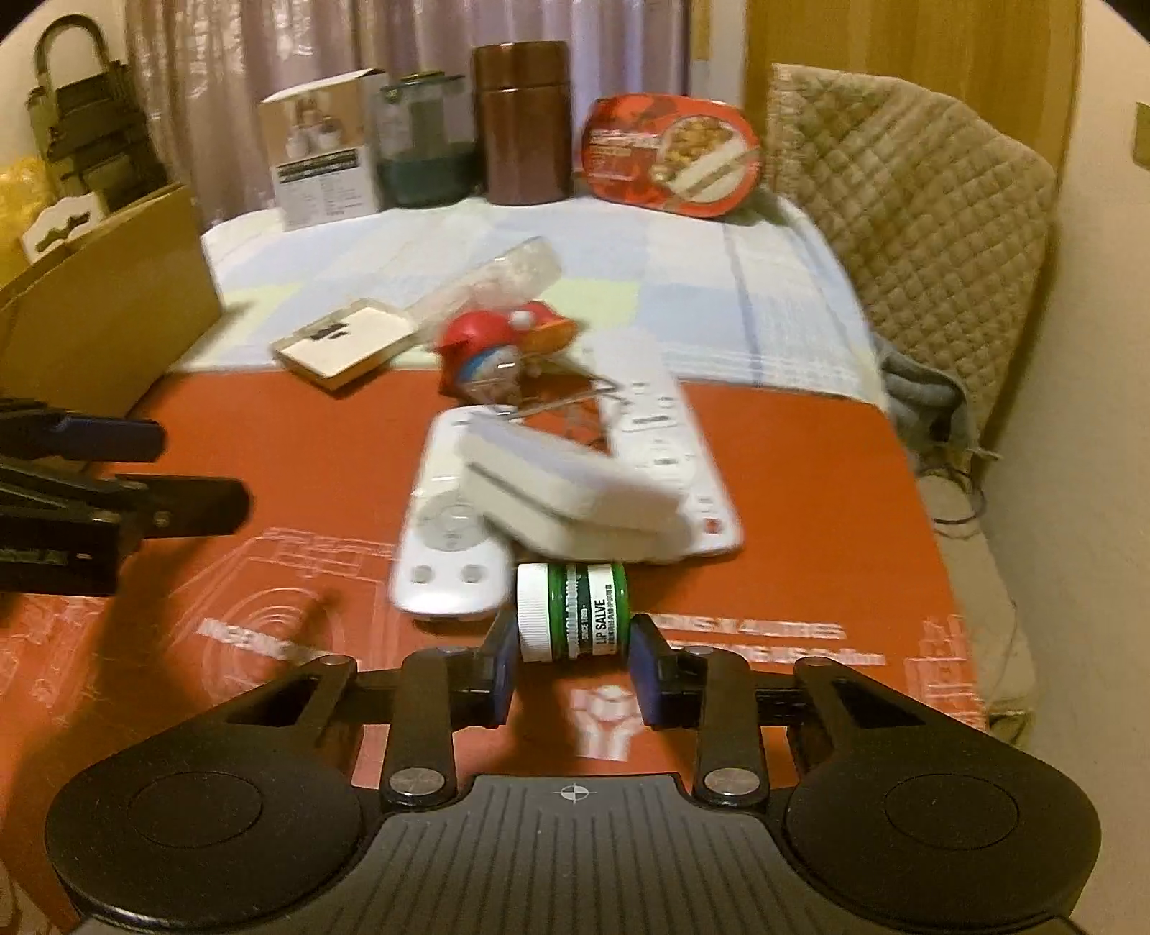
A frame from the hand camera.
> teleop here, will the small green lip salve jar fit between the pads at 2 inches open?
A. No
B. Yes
B.
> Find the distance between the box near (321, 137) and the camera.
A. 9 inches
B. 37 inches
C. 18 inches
C.
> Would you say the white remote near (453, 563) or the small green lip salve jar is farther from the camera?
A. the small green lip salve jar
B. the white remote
B.
